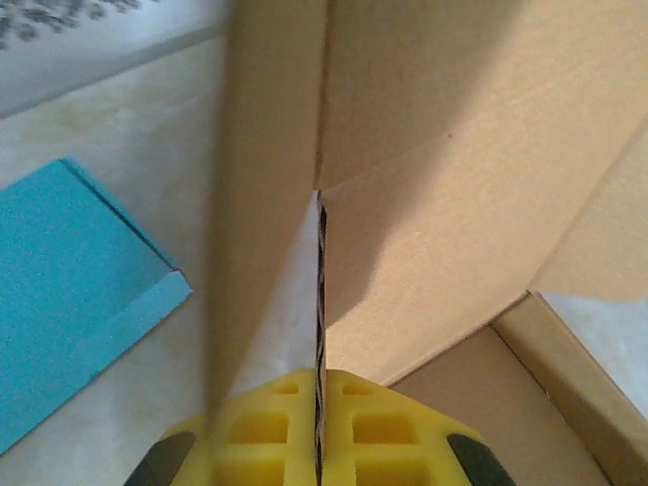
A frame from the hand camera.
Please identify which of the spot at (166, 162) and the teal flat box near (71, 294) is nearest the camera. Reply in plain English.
The spot at (166, 162) and the teal flat box near (71, 294) differ in depth, and the closer of them is the teal flat box near (71, 294).
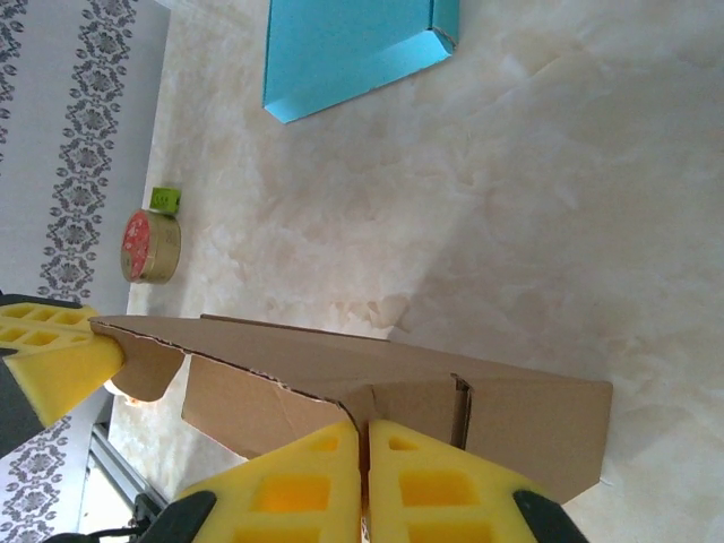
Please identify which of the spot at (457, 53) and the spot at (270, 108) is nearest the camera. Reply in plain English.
The spot at (457, 53) and the spot at (270, 108) differ in depth, and the closer of them is the spot at (457, 53).
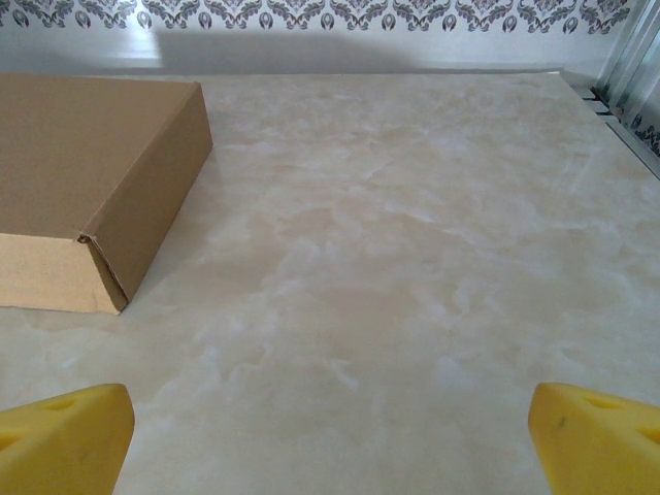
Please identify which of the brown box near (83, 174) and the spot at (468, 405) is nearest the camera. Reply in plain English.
The brown box near (83, 174) and the spot at (468, 405) differ in depth, and the closer of them is the spot at (468, 405).
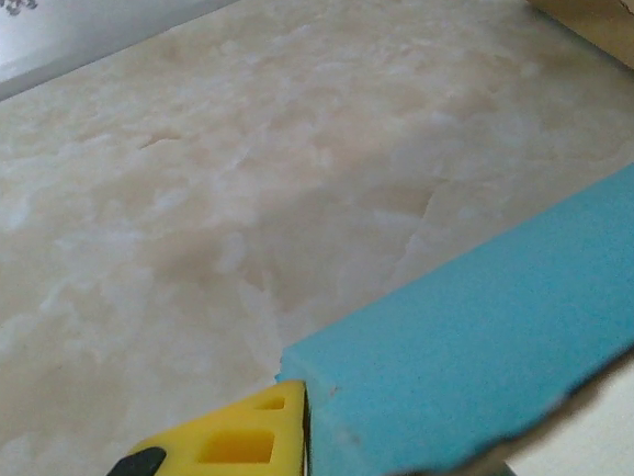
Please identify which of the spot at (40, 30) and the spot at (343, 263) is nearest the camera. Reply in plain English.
The spot at (40, 30) and the spot at (343, 263) differ in depth, and the closer of them is the spot at (343, 263).
